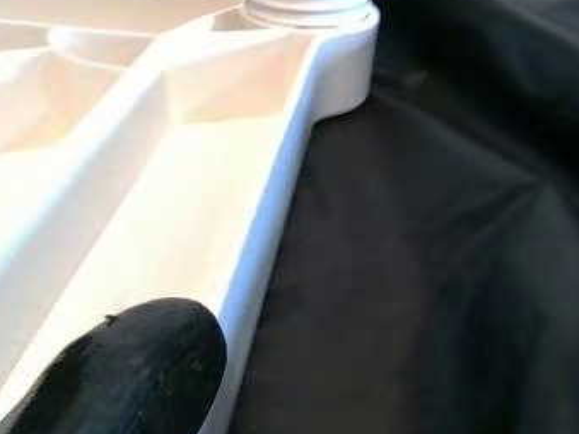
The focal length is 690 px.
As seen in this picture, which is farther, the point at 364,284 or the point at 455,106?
the point at 455,106

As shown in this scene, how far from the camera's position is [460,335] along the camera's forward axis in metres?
0.187

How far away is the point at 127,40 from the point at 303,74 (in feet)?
0.220

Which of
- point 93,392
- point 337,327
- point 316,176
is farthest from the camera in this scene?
point 316,176

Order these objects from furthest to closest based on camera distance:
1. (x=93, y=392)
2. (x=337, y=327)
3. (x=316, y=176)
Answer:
(x=316, y=176), (x=337, y=327), (x=93, y=392)

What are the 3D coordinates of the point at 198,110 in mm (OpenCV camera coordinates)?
(-34, -41, 273)

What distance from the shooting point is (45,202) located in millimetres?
171

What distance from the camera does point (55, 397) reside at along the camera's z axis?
70 millimetres

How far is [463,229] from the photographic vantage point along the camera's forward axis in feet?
0.750

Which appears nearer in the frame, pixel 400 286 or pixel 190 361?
pixel 190 361

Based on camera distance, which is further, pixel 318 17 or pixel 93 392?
pixel 318 17

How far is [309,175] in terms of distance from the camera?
26.8cm

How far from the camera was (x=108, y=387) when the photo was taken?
0.236 feet

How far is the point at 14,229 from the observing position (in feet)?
0.510

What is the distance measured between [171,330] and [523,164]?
20.1 centimetres

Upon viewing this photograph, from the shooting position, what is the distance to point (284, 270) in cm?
21.6

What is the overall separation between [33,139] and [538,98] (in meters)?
0.185

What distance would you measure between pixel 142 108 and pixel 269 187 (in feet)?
0.225

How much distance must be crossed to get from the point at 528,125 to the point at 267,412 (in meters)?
0.164

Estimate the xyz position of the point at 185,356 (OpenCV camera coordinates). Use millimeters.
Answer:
(-12, 17, 85)

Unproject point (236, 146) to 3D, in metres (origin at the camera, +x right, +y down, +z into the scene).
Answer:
(-0.019, -0.026, 0.261)

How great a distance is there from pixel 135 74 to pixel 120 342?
0.588 feet

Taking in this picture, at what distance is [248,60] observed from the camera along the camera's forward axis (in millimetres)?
273
